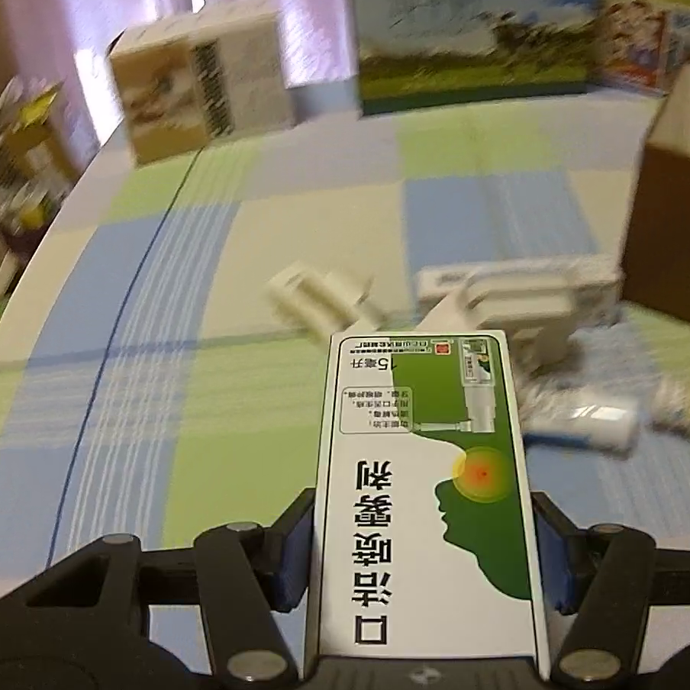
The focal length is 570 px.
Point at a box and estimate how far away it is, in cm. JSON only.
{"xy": [425, 552], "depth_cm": 11.5}
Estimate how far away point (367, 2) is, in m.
0.479
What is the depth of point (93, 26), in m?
1.141
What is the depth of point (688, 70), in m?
0.434
